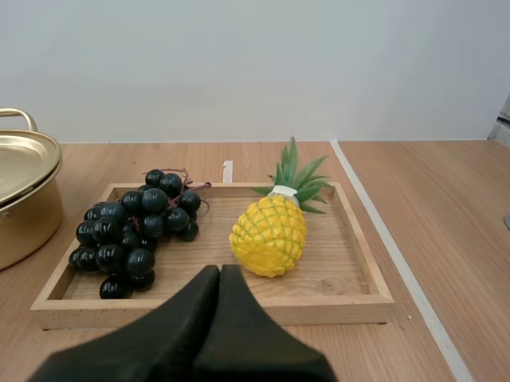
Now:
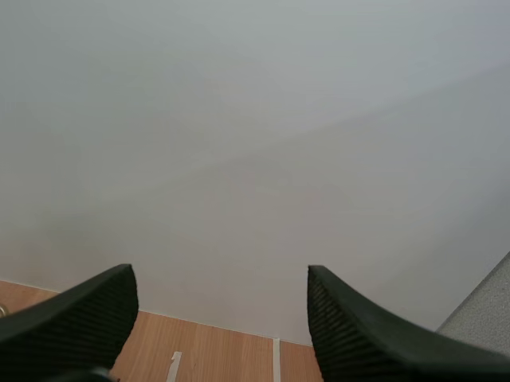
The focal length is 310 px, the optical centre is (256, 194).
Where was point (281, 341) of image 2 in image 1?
[339, 141]
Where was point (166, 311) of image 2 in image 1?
[205, 135]
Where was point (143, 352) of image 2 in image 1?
[191, 165]
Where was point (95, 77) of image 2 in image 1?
out of view
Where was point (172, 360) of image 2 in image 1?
[224, 166]
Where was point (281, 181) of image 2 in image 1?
out of view
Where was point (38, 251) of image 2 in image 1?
[52, 88]
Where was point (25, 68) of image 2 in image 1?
out of view
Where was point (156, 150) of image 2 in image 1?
out of view
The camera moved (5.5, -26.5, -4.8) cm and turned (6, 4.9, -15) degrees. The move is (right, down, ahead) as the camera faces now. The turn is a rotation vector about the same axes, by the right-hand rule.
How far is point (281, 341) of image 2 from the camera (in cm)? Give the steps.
Match in image 1: (339, 141)
Lens distortion: small
Corrected for the turn = (339, 141) rotated by (-6, -4.9, 15) degrees = (317, 193)
Shift in y = 193 - 341 = -148 px
Pixels from centre = 193 - 194 = -1 px
Depth = (focal length * move down - pixels from centre * move ahead) / shift = (310 * (-26.5) - (-1) * (-4.8)) / (-148) = (-8215 - 4.8) / (-148) = -8219.8 / (-148) = 55.5 cm
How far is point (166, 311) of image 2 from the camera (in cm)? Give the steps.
Match in image 1: (205, 135)
Lens distortion: small
Corrected for the turn = (205, 135) rotated by (-6, -4.9, 15) degrees = (192, 153)
Shift in y = 153 - 311 = -158 px
Pixels from centre = 153 - 194 = -41 px
Depth = (focal length * move down - pixels from centre * move ahead) / shift = (310 * (-26.5) - (-41) * (-4.8)) / (-158) = (-8215 - 196.8) / (-158) = -8411.8 / (-158) = 53.2 cm
